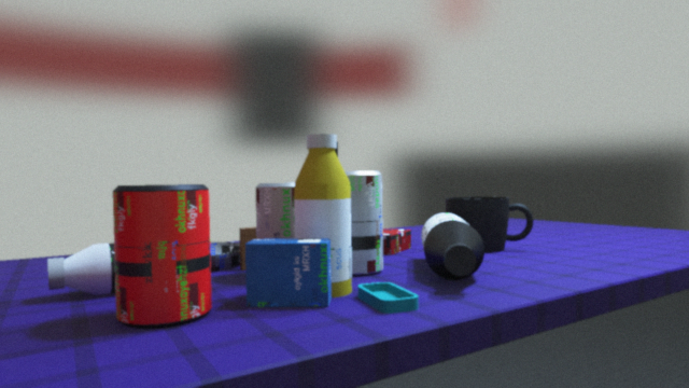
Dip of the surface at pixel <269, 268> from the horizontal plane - 90 deg
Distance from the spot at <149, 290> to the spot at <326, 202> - 170 millimeters
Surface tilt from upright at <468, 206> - 1 deg
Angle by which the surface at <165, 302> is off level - 90 deg
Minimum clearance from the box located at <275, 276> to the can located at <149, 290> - 30 millimeters
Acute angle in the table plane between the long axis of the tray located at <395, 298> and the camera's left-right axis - 70 deg
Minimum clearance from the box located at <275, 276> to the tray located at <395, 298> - 26 millimeters
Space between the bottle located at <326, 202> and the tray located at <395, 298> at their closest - 13 millimeters
